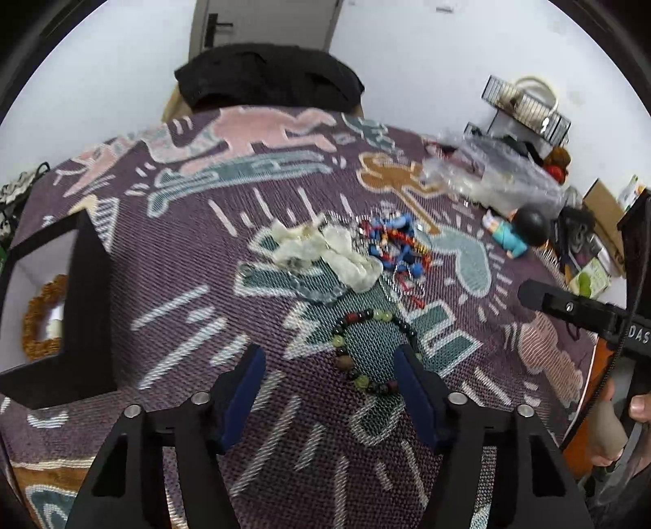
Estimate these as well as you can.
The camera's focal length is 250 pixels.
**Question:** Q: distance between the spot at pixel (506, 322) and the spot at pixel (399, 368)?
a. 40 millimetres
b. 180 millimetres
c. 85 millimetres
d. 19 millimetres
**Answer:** b

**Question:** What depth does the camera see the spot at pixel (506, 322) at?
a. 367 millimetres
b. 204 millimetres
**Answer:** b

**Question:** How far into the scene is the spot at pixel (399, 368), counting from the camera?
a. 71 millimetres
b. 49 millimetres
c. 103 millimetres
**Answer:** c

